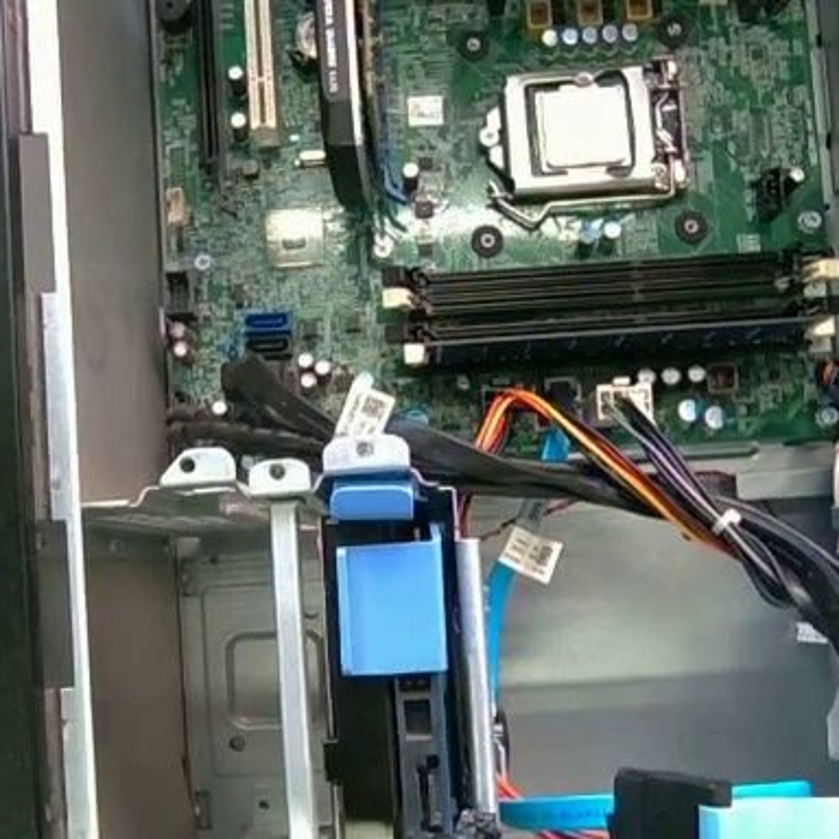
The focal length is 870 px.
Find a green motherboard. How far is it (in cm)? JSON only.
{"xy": [258, 241], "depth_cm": 32.2}
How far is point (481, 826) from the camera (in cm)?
17.0
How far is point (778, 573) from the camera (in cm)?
25.3
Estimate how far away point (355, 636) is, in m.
0.175
